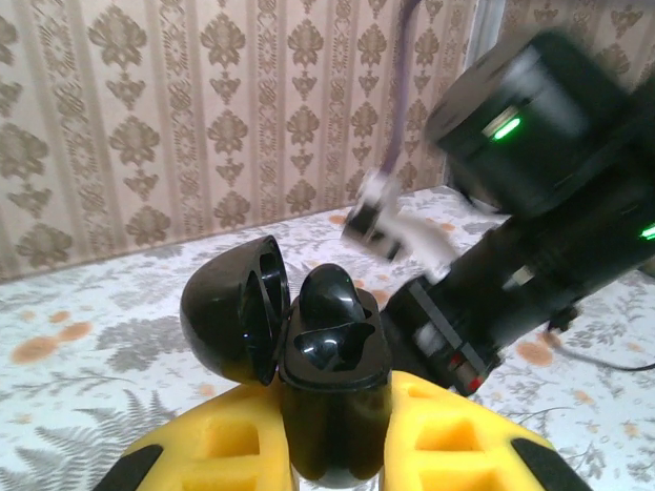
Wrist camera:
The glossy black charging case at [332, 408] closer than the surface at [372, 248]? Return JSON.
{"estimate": true}

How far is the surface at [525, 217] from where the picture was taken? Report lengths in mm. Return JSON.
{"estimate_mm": 189}

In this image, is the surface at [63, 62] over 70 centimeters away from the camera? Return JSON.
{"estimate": false}

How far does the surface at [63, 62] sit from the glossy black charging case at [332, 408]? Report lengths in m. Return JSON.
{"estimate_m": 0.607}

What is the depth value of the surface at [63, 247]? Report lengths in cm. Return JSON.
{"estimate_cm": 59.7}

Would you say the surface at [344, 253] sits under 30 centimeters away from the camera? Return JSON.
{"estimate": false}

